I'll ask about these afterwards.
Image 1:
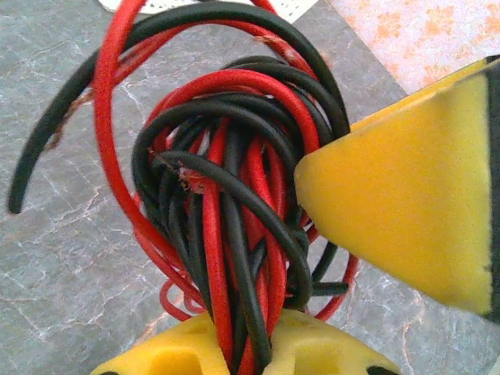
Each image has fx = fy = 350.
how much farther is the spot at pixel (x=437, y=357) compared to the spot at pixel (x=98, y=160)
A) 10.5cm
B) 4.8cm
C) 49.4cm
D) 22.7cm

B

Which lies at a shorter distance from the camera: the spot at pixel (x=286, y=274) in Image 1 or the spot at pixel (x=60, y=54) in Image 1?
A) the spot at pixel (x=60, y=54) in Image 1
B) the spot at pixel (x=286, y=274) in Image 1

B

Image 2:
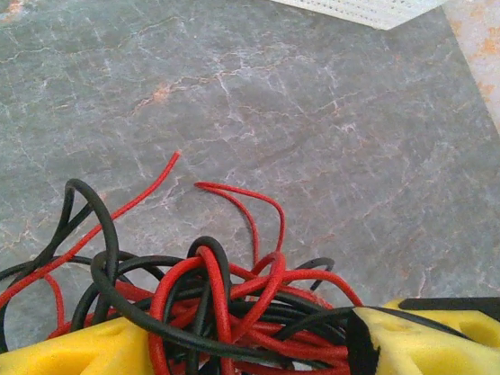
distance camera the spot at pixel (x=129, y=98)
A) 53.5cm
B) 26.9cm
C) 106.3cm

B

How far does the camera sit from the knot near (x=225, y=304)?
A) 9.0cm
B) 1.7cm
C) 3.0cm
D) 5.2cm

A

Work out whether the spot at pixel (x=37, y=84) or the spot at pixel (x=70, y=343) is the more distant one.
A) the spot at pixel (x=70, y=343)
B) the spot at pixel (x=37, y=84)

B

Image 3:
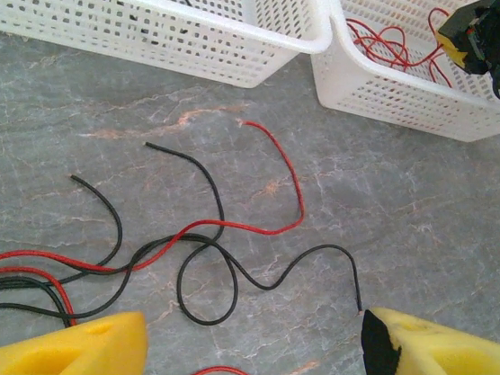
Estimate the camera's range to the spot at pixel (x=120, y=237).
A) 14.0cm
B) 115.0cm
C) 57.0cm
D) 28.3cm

D

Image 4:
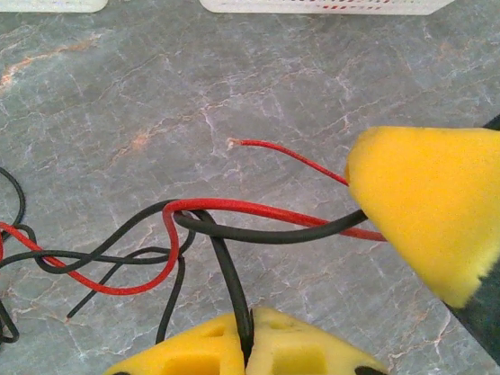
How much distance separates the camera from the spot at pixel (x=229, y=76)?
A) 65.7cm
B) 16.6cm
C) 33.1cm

C

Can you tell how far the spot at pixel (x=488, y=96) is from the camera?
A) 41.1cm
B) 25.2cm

A

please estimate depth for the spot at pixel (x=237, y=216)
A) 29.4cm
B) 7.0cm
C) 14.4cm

A

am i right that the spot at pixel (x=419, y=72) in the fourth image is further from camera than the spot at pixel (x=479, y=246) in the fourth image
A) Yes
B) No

A

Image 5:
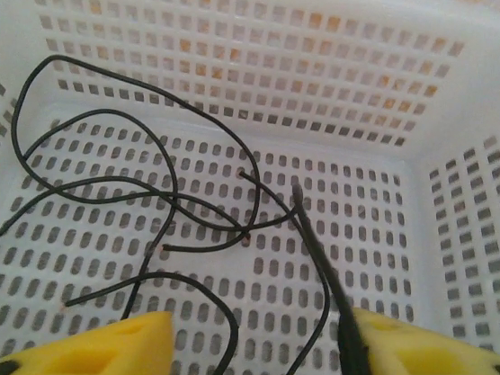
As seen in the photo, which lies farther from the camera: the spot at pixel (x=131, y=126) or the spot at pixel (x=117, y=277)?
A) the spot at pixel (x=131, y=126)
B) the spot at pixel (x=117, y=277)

A

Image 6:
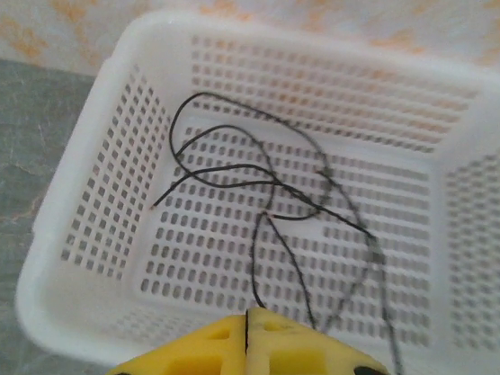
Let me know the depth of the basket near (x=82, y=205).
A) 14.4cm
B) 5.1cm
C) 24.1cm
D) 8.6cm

C

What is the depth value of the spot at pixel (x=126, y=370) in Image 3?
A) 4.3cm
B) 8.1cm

B

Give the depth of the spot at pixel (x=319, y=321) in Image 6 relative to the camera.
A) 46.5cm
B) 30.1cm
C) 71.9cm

B

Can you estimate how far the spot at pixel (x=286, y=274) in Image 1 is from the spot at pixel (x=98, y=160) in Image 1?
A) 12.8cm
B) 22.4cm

B

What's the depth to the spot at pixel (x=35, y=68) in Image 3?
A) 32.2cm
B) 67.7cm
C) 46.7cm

A

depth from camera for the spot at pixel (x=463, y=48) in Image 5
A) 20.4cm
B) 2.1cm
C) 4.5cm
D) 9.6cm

A

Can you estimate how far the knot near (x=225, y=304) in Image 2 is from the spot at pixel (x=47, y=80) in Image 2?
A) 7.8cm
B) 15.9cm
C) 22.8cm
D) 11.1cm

C

